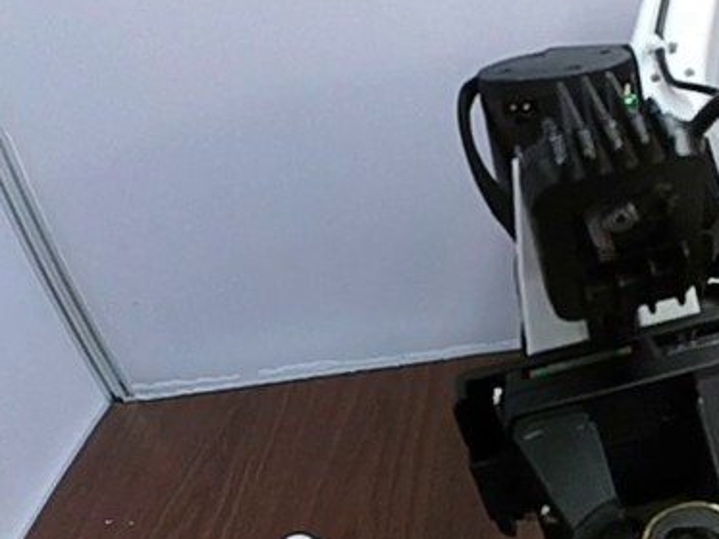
[request] Find the depth of the point at 714,407. Measure in inches. Leave out the unit.
[reply] 5.5
[request] Find the depth of the point at 417,532. Measure in inches. Leave out the unit.
[reply] 19.6
[request] Find the depth of the point at 108,484. Measure in inches. Leave out the unit.
[reply] 27.5
